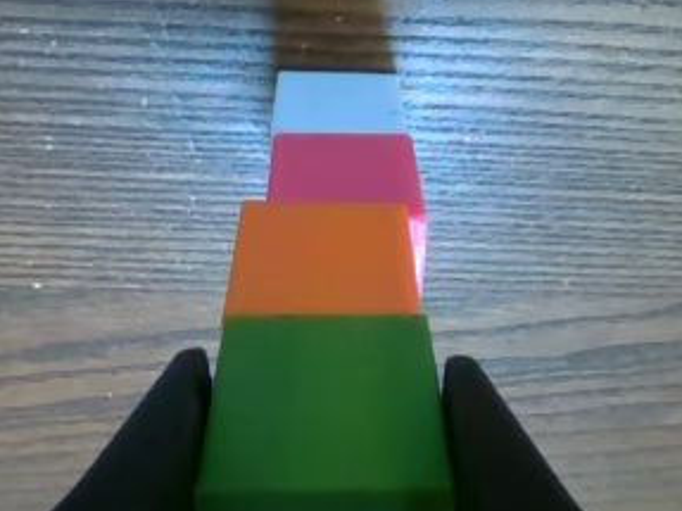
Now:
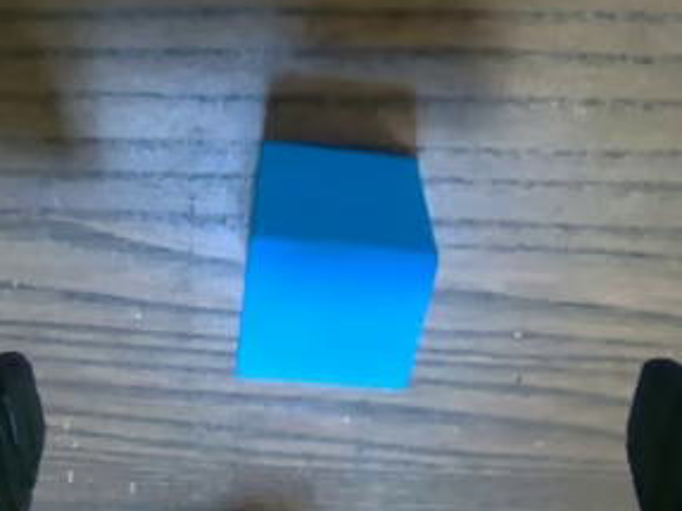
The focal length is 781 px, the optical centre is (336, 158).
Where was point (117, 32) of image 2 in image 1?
out of view
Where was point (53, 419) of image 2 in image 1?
on the gripper
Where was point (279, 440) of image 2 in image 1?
out of view
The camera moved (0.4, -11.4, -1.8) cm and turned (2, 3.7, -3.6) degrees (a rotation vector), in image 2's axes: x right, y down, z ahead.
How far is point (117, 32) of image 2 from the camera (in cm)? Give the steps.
Match in image 1: out of view, so can't triangulate
Estimated depth ≈ 11.6 cm
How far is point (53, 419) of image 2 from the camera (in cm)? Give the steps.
Match in image 1: it moves with the camera, so can't triangulate
Estimated depth ≈ 8.7 cm
